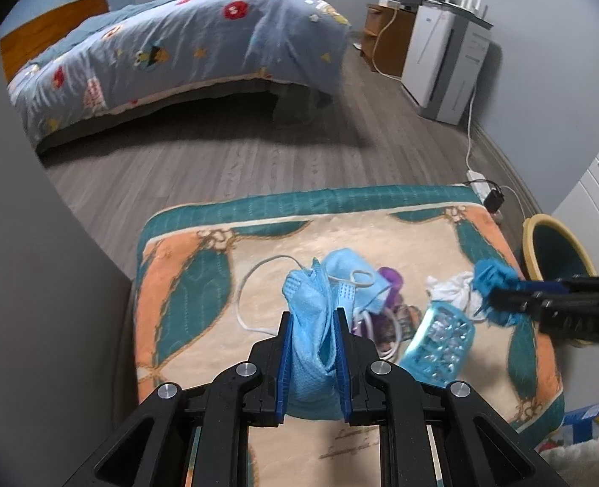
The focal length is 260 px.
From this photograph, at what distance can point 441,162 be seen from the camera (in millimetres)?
830

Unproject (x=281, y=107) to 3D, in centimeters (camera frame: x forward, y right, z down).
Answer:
(83.9, -7.0, -48.5)

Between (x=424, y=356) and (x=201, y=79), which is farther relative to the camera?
(x=201, y=79)

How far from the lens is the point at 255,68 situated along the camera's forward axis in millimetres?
666

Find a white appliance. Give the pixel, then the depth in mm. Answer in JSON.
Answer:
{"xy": [446, 59], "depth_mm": 780}

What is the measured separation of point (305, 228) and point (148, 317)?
0.210 m

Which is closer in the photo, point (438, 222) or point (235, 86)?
point (438, 222)

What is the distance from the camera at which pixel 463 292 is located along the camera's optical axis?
0.257 meters

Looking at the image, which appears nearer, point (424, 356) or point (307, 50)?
point (424, 356)

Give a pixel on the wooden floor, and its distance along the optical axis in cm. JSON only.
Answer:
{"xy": [229, 161], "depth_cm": 75.8}

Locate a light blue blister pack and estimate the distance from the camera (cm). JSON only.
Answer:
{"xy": [439, 343], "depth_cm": 22.9}

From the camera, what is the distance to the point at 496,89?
0.758 metres

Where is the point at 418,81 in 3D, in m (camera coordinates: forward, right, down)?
(1.019, 0.573, -0.816)

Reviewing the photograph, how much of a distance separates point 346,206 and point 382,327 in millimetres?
159

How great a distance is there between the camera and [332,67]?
666 mm

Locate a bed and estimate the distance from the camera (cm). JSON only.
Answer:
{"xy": [165, 54], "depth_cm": 61.7}

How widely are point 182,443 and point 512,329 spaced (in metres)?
0.356

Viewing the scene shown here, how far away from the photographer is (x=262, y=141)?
2.717ft

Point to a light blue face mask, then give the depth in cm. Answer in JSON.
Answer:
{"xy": [310, 334], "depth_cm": 10.1}

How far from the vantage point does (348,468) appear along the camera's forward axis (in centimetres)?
16.7

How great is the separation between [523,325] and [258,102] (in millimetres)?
1160

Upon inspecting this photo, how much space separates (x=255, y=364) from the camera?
3.09 inches

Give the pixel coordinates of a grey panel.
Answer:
[38,313]
